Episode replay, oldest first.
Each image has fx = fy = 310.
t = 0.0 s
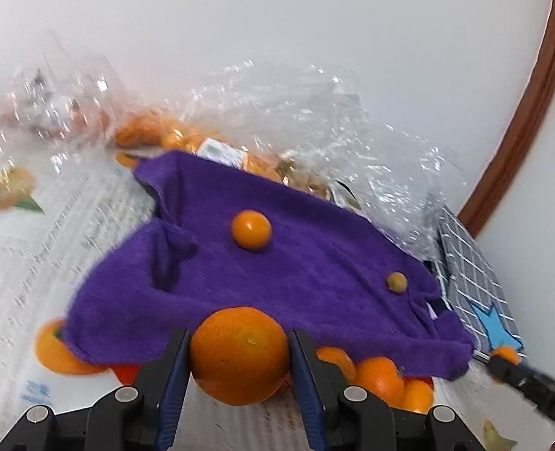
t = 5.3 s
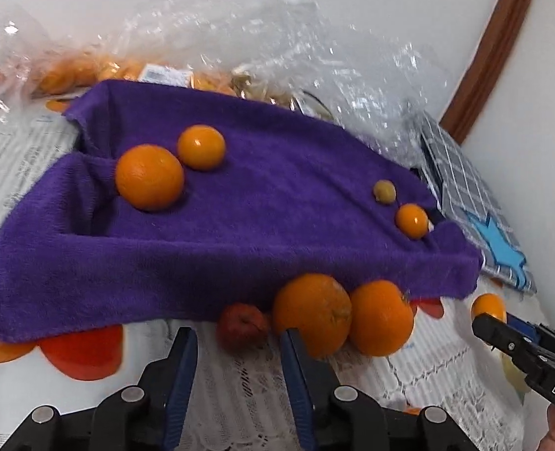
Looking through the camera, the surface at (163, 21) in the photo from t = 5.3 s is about thirty centimetres away.
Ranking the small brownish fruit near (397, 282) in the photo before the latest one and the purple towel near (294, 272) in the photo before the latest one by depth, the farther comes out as the small brownish fruit.
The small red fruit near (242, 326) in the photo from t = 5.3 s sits thirteen centimetres from the camera.
